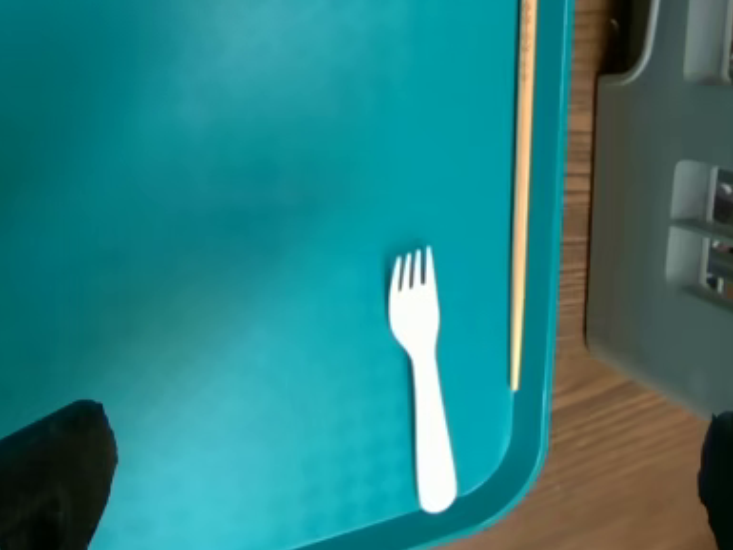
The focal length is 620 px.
(1) from the fingertips, is the white plastic fork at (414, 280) under 36 centimeters away
Solution: yes
(2) Would the gripper still be short of the smooth teal plastic tray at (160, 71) after advancing 27 centimeters in the direction it points?
Solution: no
(3) Compute the lateral displacement of the smooth teal plastic tray from the center of the fingertips.
Solution: 9.5 centimeters left
